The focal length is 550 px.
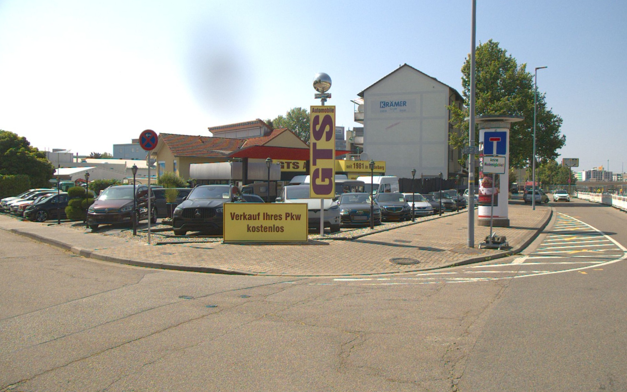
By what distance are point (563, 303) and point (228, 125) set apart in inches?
2320

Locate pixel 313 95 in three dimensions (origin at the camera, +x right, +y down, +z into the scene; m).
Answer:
(-0.01, -2.91, 16.67)

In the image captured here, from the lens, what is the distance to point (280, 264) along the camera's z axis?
1240 cm

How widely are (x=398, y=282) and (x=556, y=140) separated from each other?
182 ft

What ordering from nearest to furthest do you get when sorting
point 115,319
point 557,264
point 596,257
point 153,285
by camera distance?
1. point 115,319
2. point 153,285
3. point 557,264
4. point 596,257

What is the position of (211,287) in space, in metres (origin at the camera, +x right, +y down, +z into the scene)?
(-1.73, 1.48, 9.36)

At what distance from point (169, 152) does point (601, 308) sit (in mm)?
51796

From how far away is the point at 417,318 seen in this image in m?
6.87

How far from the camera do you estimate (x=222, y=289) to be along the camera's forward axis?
30.2 ft

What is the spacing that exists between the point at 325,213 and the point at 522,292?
8118 millimetres

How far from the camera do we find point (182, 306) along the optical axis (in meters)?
7.64

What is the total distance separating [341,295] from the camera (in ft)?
28.6

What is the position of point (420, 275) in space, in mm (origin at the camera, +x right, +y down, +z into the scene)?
(2148, 1518, 11024)

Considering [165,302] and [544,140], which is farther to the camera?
[544,140]

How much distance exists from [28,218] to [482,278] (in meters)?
29.0

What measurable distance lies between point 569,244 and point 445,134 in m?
47.2

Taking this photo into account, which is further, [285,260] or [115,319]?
[285,260]

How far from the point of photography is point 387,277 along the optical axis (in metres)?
10.9

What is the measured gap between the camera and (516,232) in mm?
19828

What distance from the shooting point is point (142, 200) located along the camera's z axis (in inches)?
878

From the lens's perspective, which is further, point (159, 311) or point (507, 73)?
point (507, 73)

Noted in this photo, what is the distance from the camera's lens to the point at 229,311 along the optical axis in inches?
292

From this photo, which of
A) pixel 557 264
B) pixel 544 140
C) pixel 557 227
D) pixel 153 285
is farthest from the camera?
pixel 544 140
